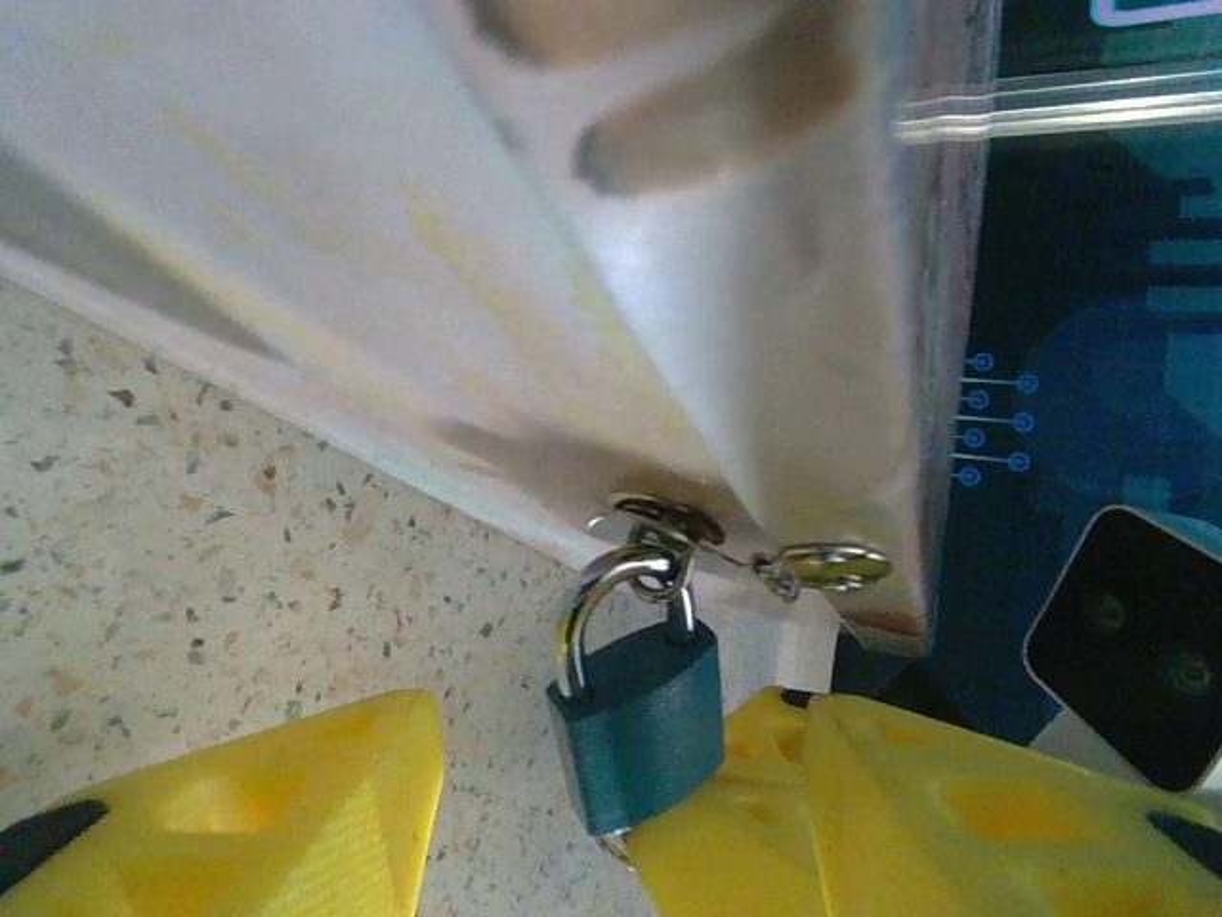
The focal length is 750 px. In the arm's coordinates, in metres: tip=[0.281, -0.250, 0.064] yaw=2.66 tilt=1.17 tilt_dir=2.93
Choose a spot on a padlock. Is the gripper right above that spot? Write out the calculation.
Padlock: pixel (638, 702)
Spot straight below the gripper: (592, 723)
Gap right in the image ≈ 0.004 m
Gap up in the image ≈ 0.002 m
Image right, in the arm's axes = (cos(yaw), sin(yaw)) = (cos(2.66), sin(2.66)) = (-0.886, 0.463)
Image up, in the arm's axes = (-sin(yaw), cos(yaw)) = (-0.463, -0.886)
Move = gap right × image right + gap up × image up = 0.004 × (-0.886, 0.463) + 0.002 × (-0.463, -0.886) = (-0.004, 0.000) m
Goal = tip + move = (0.281, -0.250) + (-0.004, 0.000) = (0.277, -0.250) m
Distance to move = √((-0.004)² + 0.000²) = 0.004 m
Lined up (within 0.02 m)? 0.004 < 0.02, so yes
